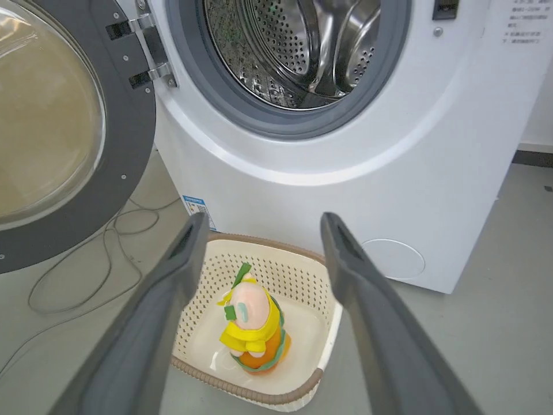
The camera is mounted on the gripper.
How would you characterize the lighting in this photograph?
The scene is brightly and fairly evenly lit.

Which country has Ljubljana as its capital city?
Ljubljana is the capital city of Slovenia.

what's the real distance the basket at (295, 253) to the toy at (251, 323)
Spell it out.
Fourteen centimetres

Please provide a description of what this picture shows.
The picture shows two gripper fingers above a cream basket holding a colorful toy-like object, placed on a grey floor in front of a white front-loading washing machine with its door open.

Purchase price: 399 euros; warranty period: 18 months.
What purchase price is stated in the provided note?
The stated purchase price is 399 euros.

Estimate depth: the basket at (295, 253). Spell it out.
Fifty-one centimetres

